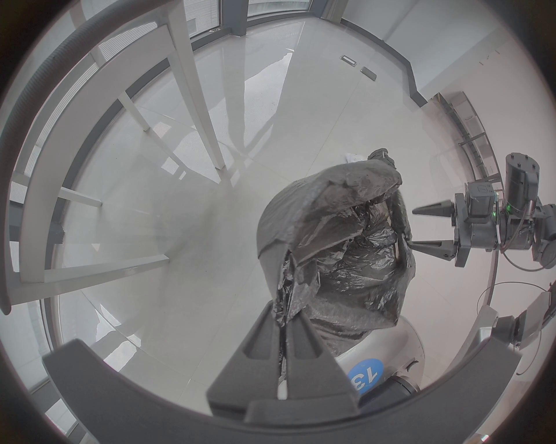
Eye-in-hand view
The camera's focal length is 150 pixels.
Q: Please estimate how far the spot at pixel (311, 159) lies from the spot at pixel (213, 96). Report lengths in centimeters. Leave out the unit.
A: 46.3
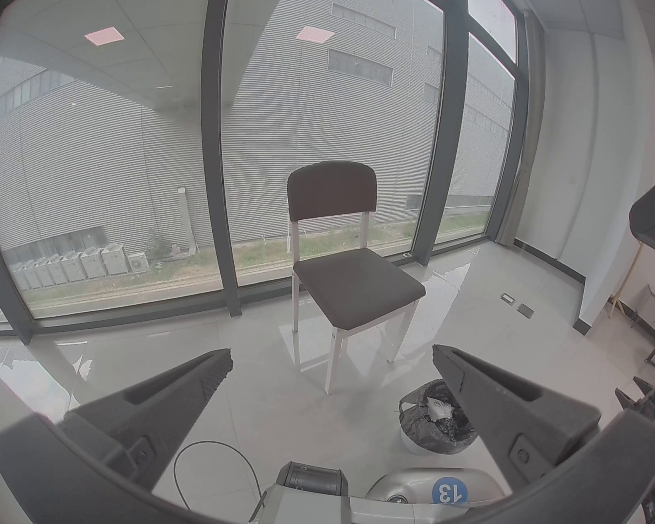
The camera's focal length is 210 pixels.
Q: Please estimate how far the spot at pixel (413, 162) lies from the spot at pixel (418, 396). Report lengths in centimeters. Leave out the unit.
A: 140.3
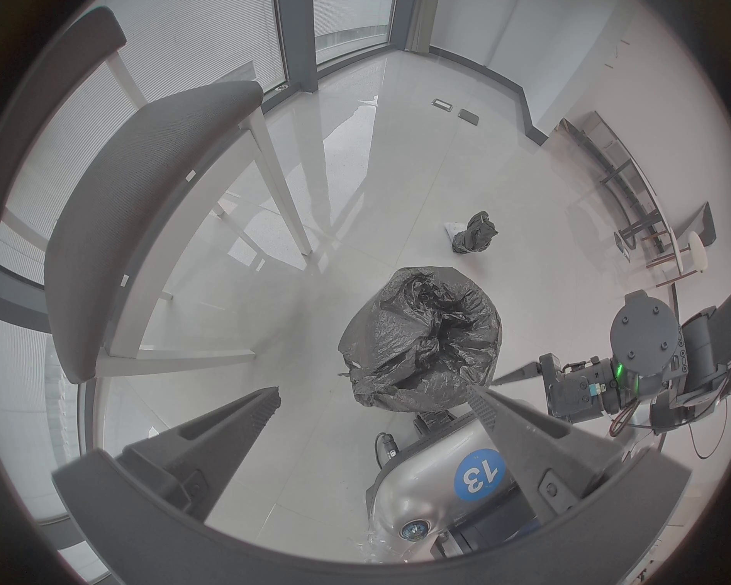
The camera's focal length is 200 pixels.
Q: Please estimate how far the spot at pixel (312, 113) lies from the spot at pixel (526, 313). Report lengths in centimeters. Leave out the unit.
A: 123.8
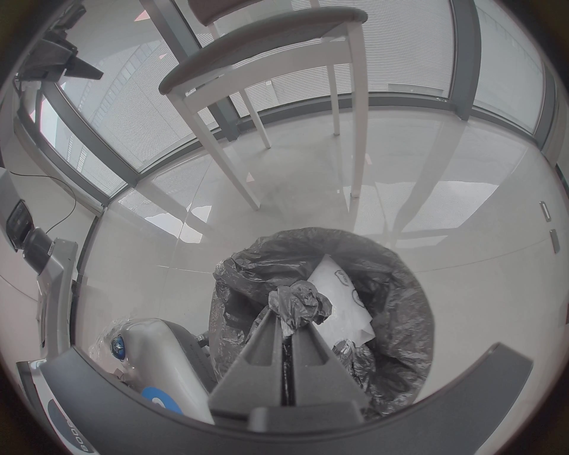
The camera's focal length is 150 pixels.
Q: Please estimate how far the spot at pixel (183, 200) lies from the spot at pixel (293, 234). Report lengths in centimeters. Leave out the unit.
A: 79.8
